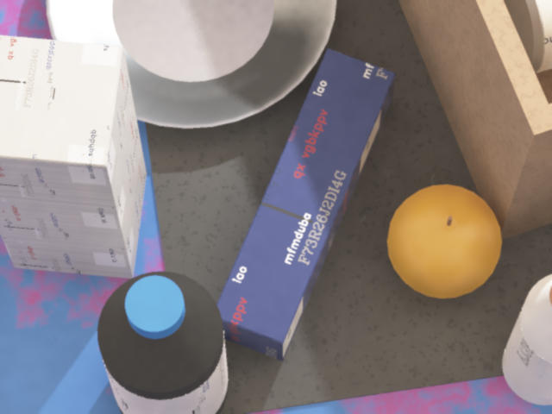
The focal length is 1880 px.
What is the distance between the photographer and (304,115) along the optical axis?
1.13 m

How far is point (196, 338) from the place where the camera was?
985 millimetres

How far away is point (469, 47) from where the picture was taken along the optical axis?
1.06m

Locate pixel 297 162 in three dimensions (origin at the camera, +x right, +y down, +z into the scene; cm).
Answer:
(1.3, -2.6, 111.9)

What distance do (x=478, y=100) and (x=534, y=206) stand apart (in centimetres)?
7.5

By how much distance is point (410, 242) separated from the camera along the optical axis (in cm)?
108.6

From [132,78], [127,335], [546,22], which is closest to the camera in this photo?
[127,335]

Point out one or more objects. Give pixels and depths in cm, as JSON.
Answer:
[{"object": "box", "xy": [304, 203], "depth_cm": 111.0}]

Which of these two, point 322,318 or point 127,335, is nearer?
point 127,335

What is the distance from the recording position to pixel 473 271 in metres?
1.08

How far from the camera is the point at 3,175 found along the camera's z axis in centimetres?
98.8

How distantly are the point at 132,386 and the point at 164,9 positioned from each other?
0.30 metres

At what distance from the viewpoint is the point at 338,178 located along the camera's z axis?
1.11 meters

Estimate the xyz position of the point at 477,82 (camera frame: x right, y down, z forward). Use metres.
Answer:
(0.115, -0.071, 1.066)

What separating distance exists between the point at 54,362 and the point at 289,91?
0.715 feet

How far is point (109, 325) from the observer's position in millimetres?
994

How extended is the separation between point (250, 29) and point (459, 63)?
0.16m

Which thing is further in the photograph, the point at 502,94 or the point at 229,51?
the point at 229,51
